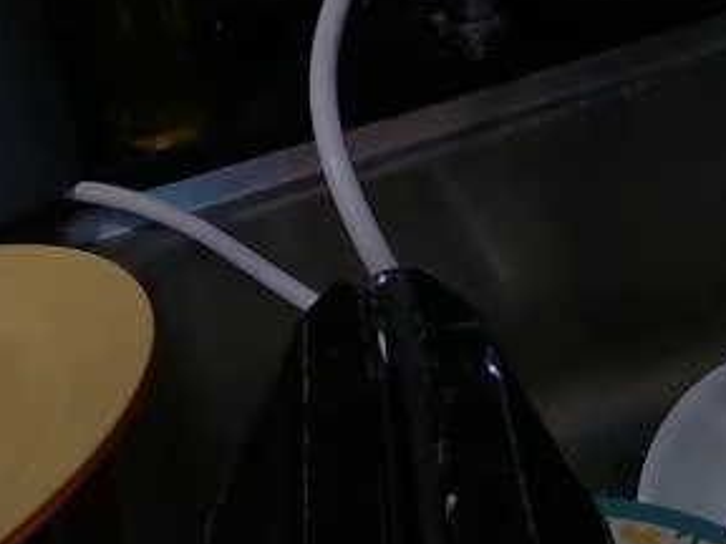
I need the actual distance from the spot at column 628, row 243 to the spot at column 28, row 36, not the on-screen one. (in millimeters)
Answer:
Best guess: 351 millimeters.
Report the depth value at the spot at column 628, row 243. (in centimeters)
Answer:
Somewhere near 60.6 centimeters.
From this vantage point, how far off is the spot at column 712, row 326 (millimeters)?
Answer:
Maybe 642 millimeters.
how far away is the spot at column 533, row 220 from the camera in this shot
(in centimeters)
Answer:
I'd estimate 58.4 centimeters.
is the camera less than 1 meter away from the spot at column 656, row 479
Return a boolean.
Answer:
true
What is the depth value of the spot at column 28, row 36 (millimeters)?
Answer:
About 483 millimeters.
